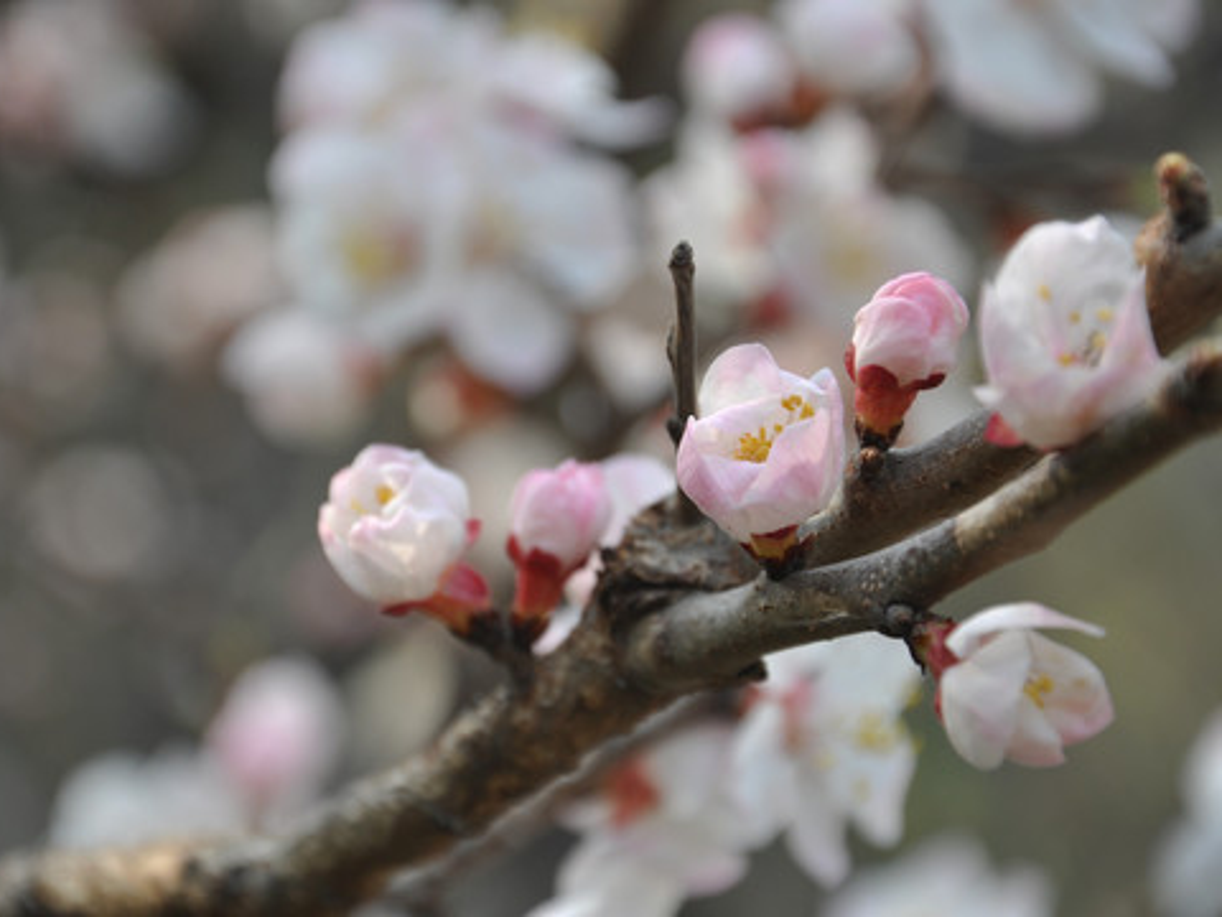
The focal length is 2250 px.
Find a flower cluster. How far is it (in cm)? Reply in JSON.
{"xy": [439, 528], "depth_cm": 18.1}
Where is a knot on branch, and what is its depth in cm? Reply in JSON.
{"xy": [668, 564], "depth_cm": 17.5}
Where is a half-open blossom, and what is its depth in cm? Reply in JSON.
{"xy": [828, 750], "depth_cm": 21.7}
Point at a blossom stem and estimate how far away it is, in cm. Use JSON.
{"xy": [683, 360], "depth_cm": 16.8}
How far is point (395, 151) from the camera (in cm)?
28.2
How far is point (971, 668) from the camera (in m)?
0.162
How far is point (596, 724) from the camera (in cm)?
18.1
